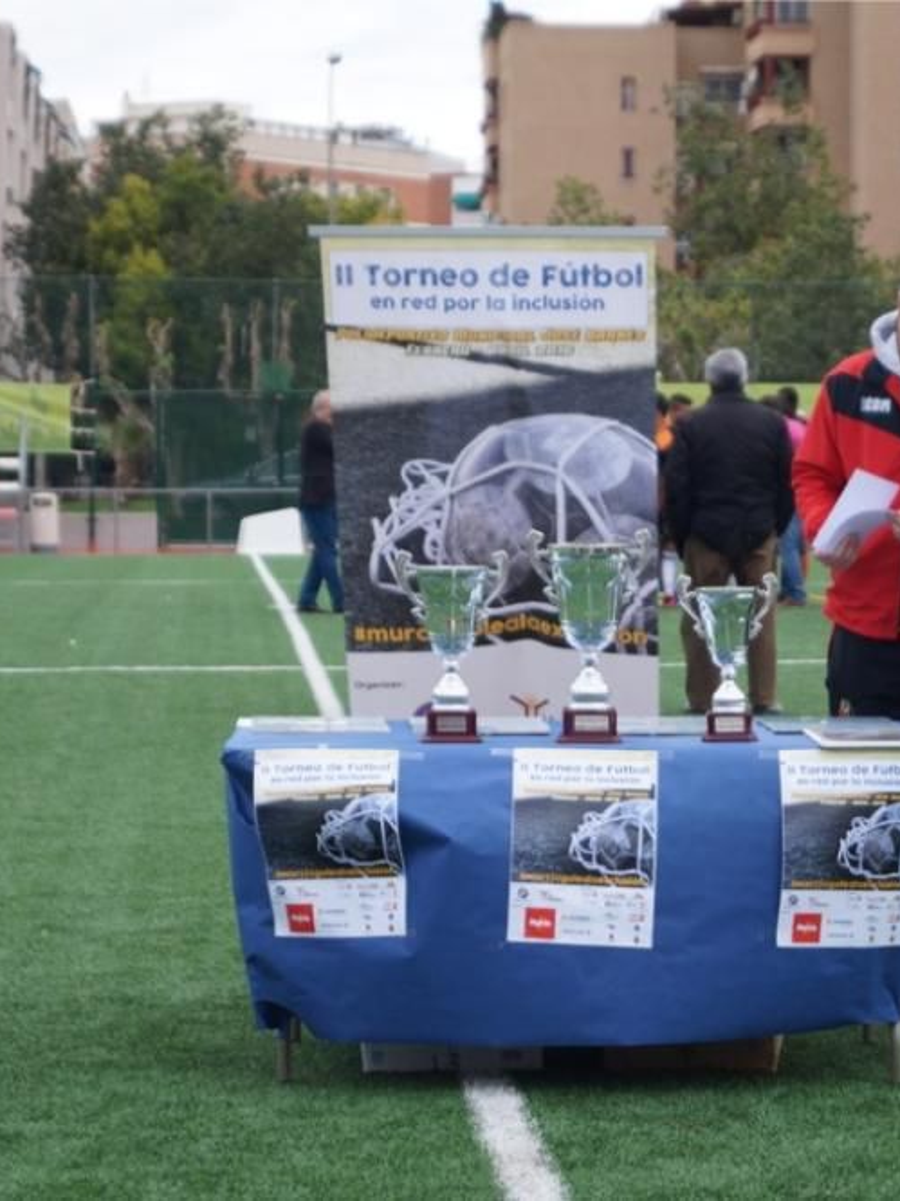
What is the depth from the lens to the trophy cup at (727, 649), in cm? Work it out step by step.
Edge pixels: (728, 584), (722, 741)
Actual span across the line of sight ~ 35.7 cm
Apparent span = sqrt((728 - 722)**2 + (741 - 584)**2) = 157 px
Focal length ~ 2970 px
Distance from the camera = focal length * actual span / apparent span = 2970 * 35.7 / 157 = 675.3 cm
